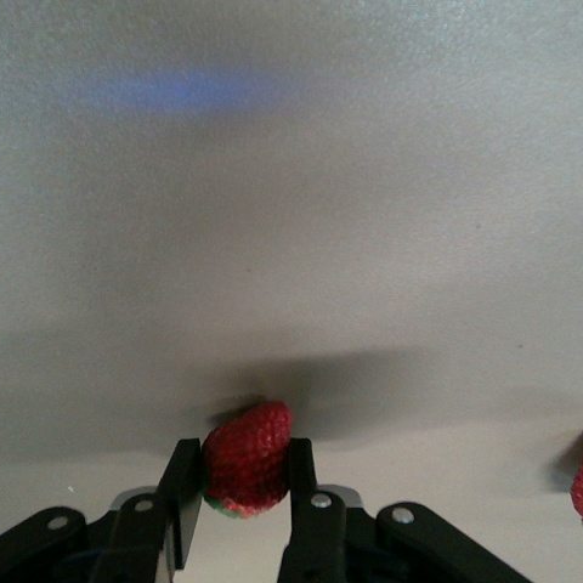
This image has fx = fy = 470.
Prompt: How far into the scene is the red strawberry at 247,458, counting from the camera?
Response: 0.142 metres

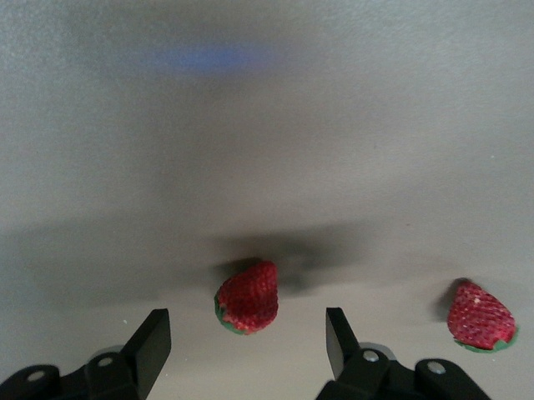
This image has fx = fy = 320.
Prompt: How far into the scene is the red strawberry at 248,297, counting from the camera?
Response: 0.155 metres

